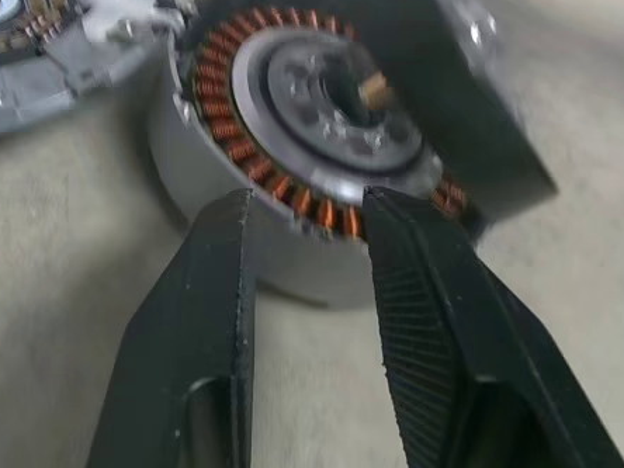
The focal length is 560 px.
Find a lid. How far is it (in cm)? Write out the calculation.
Location: (453, 101)
Edge pixels: (390, 84), (457, 41)
Apparent span = √((457 - 390)² + (84 - 41)²) = 80 px
Physical span ≈ 1.5 cm
Distance = focal length × physical span / apparent span = 560 × 1.5 / 80 = 10.5 cm
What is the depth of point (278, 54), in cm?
13.0
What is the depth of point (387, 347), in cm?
8.2
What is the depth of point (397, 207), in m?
0.085
